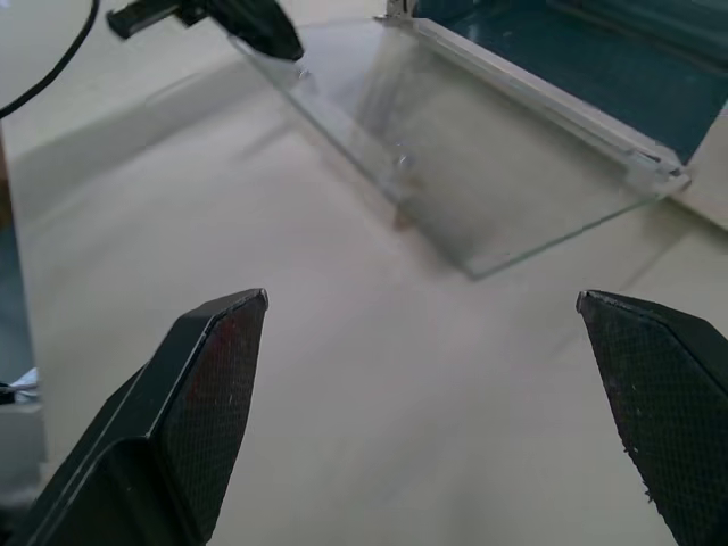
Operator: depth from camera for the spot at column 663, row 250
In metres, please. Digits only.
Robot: 0.238
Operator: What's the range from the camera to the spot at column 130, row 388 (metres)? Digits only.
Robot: 0.063
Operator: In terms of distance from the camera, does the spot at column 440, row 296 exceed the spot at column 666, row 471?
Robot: Yes
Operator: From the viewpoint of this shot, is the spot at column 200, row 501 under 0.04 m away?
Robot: No
